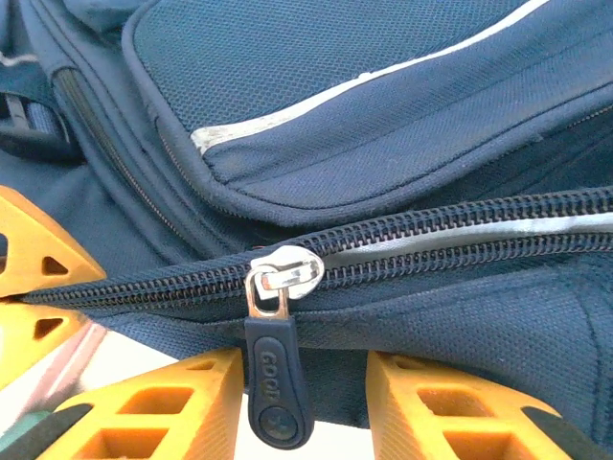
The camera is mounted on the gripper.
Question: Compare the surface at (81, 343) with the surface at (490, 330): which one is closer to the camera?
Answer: The surface at (490, 330)

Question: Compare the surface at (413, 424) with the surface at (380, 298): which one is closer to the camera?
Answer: The surface at (413, 424)

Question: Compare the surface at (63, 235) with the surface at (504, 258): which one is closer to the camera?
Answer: The surface at (504, 258)

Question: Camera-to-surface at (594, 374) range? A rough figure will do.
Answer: 7 centimeters

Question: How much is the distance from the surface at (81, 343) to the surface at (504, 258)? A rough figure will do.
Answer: 22 centimeters

